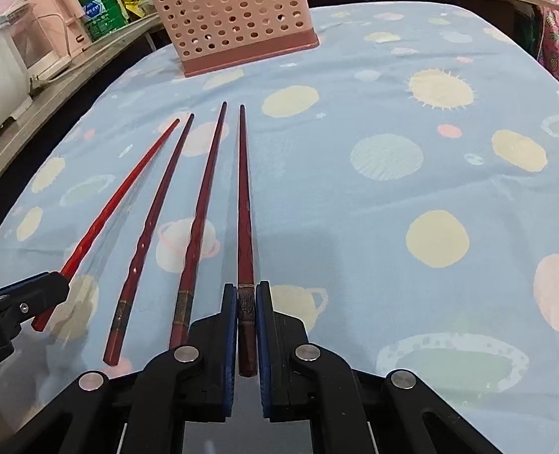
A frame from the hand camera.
From the camera's point of view, which is nearer: point x=325, y=336 or point x=245, y=356? Answer: Point x=245, y=356.
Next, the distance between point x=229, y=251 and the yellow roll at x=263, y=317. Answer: I can't find the yellow roll in this picture.
Camera distance of point x=444, y=319? Answer: 12.1 centimetres.
Find the distance between the dark red chopstick at x=243, y=202 and the camera. Answer: 19.0 centimetres.
